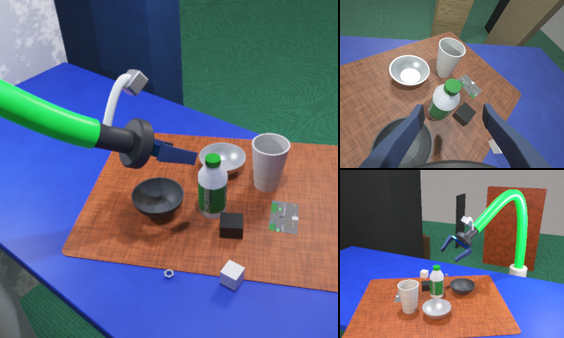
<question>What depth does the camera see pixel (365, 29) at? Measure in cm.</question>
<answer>154.3 cm</answer>
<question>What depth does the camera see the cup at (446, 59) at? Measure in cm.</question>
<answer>29.7 cm</answer>
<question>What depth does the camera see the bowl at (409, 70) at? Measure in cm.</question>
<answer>34.7 cm</answer>
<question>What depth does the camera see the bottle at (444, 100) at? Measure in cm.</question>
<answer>21.2 cm</answer>
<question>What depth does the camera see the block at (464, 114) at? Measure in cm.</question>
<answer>29.4 cm</answer>
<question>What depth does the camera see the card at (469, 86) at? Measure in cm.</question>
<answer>39.1 cm</answer>
